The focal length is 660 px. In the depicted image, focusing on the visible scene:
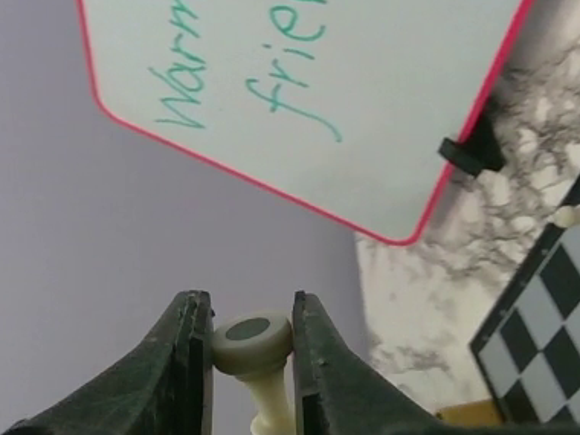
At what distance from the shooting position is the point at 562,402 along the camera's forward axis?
36.4 cm

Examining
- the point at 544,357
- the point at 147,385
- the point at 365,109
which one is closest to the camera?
the point at 147,385

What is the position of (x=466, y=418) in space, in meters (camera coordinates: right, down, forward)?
(0.115, 0.131, 0.432)

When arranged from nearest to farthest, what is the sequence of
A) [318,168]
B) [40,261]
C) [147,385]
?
[147,385] < [318,168] < [40,261]

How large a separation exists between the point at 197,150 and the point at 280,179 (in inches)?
3.04

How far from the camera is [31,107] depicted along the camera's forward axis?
69.8 cm

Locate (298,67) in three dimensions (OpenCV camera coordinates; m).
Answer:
(0.005, -0.100, 0.443)

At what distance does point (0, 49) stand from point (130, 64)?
0.261 m

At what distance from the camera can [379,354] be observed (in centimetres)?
68.8

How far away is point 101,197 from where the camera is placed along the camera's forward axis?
70.9 cm

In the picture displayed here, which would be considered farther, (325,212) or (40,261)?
(40,261)

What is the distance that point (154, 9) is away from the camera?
0.461 m

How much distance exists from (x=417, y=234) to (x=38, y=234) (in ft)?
1.329

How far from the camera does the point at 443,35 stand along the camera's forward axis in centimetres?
37.7

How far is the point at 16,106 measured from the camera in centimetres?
69.5

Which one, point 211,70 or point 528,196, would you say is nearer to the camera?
point 528,196

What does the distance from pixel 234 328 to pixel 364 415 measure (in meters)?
0.069

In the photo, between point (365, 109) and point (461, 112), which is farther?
point (365, 109)

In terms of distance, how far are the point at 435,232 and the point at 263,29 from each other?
21.4 cm

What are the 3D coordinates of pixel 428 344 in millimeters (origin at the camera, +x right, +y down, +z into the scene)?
(118, 108, 567)

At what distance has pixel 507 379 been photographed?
41.8cm

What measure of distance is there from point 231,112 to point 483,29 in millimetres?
207

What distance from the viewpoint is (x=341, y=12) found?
1.304ft
